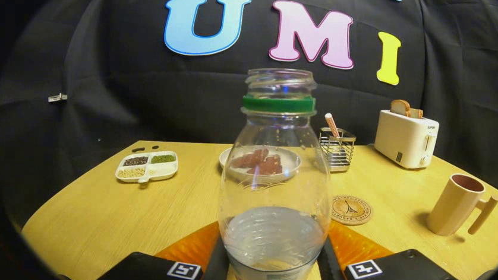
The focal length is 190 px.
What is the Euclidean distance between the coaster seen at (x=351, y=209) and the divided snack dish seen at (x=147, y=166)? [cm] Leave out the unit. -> 40.8
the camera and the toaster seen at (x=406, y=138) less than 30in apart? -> yep
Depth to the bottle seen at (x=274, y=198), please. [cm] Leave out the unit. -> 8.2
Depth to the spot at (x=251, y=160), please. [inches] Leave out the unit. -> 3.3
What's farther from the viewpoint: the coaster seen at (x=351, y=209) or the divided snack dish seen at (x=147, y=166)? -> divided snack dish
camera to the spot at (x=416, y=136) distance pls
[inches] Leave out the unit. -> 15.1
